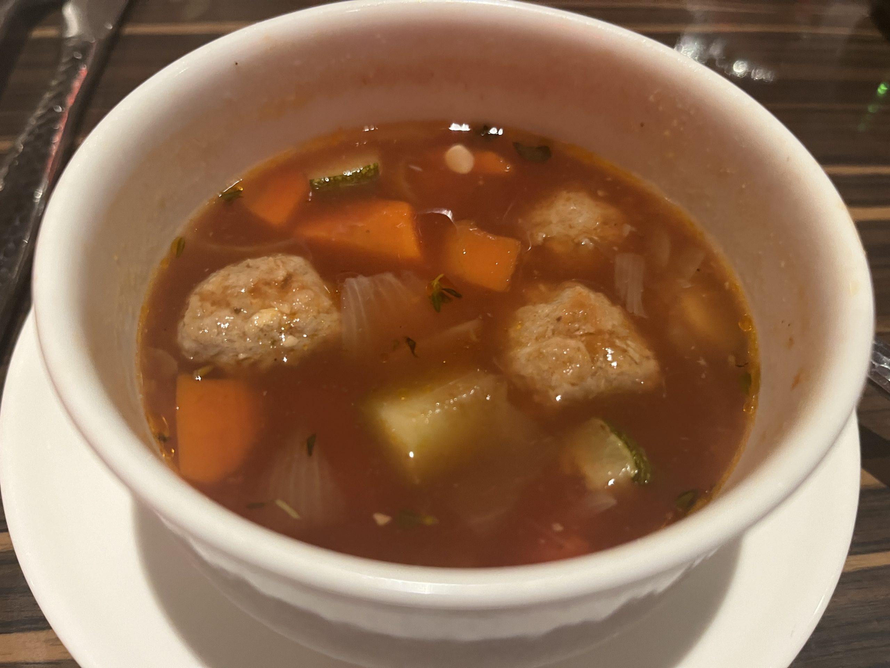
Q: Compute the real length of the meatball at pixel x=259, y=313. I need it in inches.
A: 1.0
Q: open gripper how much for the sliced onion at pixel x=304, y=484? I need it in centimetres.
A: 1.4
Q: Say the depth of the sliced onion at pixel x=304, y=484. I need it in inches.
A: 5.9
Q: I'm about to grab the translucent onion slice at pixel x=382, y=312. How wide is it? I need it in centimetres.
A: 1.7
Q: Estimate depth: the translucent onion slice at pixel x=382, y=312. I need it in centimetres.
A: 17.2
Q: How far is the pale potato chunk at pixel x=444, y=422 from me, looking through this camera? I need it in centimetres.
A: 15.8
